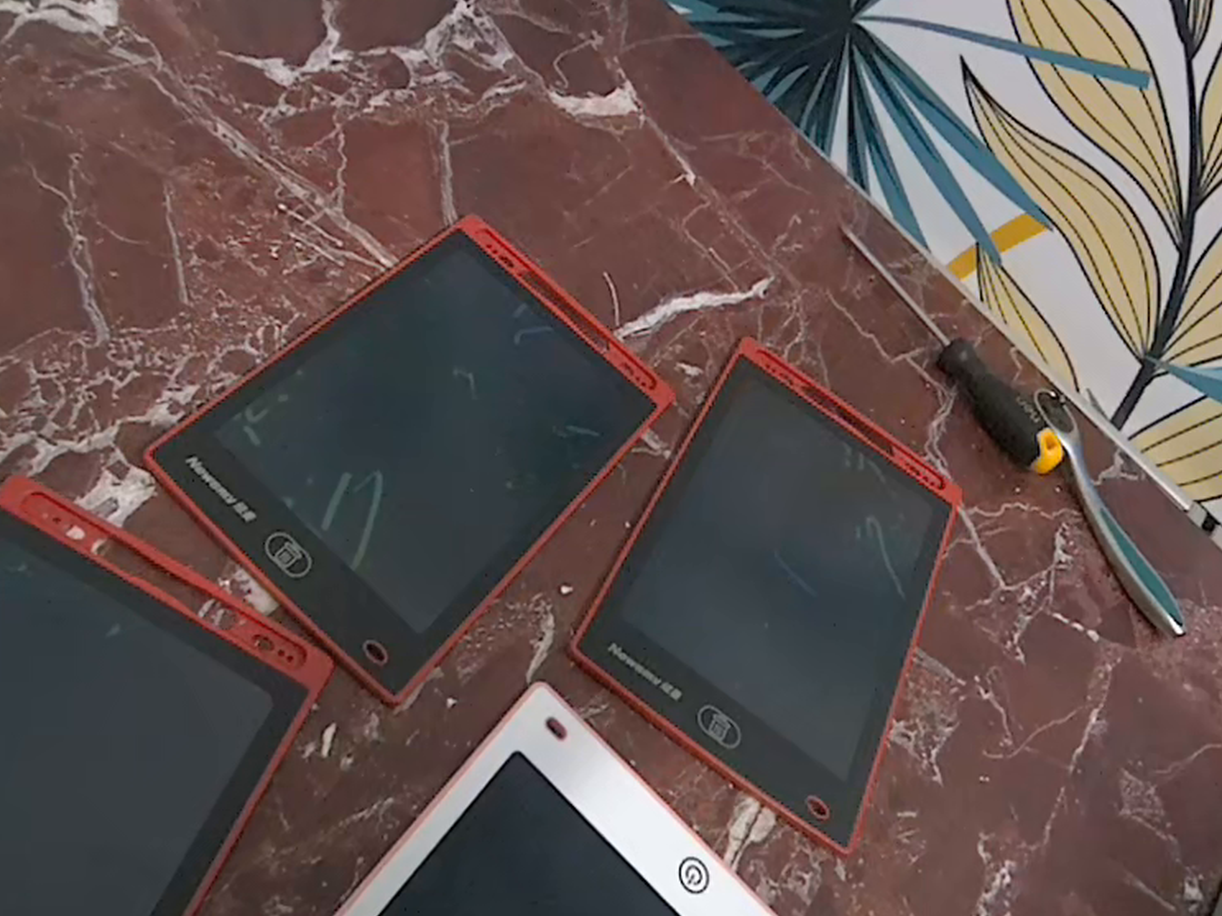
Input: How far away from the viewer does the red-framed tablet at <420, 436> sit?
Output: Maybe 508mm.
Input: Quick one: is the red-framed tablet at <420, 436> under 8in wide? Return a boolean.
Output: true
